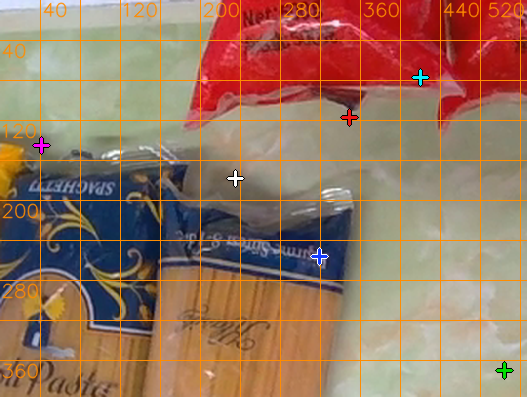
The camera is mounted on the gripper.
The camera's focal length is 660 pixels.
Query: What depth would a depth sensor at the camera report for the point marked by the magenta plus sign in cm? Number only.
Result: 33.0
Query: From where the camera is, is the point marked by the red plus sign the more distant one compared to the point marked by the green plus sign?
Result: yes
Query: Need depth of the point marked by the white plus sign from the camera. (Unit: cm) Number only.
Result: 29.8
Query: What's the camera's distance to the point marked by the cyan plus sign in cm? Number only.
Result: 18.3
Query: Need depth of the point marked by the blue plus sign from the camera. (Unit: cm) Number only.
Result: 25.5
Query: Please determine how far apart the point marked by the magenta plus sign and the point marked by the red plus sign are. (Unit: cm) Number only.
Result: 15.1
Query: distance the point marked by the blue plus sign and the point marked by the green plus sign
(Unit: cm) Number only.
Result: 8.5
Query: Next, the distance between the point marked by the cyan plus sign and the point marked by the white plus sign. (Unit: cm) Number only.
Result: 13.1
